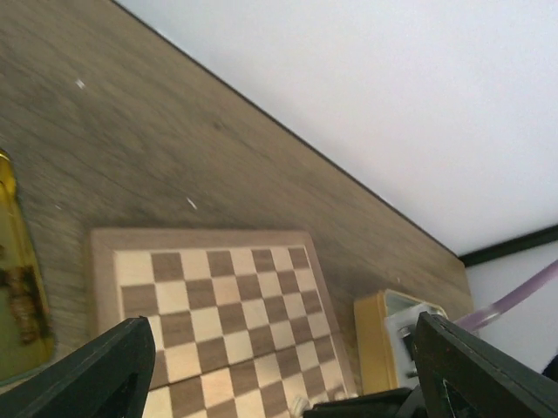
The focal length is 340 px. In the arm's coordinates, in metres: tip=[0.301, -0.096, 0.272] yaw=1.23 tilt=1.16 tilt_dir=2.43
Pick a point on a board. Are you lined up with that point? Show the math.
Board: pixel (235, 304)
Going straight down, the gripper lands at: (72, 400)
Offset right in the image ≈ 0.126 m
Offset up in the image ≈ 0.096 m
Image right, in the arm's axes = (cos(yaw), sin(yaw)) = (cos(1.23), sin(1.23)) = (0.334, 0.942)
Image up, in the arm's axes = (-sin(yaw), cos(yaw)) = (-0.942, 0.334)
Move = offset right × image right + offset up × image up = 0.126 × (0.334, 0.942) + 0.096 × (-0.942, 0.334) = (-0.048, 0.151) m
New position = tip + move = (0.301, -0.096) + (-0.048, 0.151) = (0.253, 0.055) m
Distance to move = √((-0.048)² + 0.151²) = 0.158 m
Lined up (within 0.02 m)? 0.158 ≥ 0.02, so no
